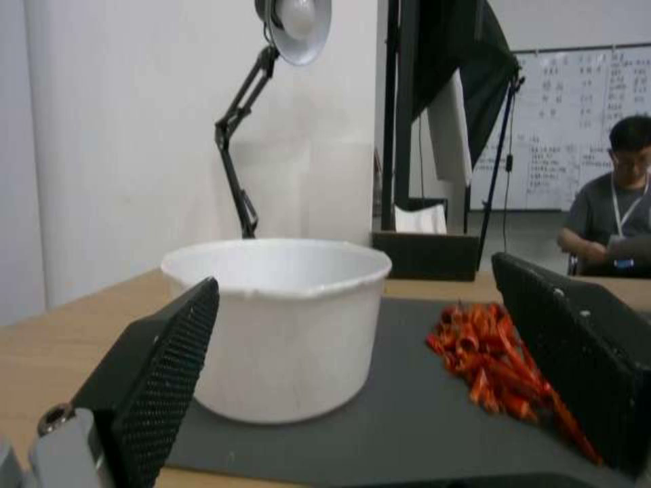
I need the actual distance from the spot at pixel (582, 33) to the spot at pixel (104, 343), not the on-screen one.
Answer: 3179 millimeters
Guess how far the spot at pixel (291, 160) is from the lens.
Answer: 834 millimeters
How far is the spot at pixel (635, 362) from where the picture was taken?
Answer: 65 millimeters
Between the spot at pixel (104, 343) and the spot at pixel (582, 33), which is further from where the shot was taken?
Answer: The spot at pixel (582, 33)
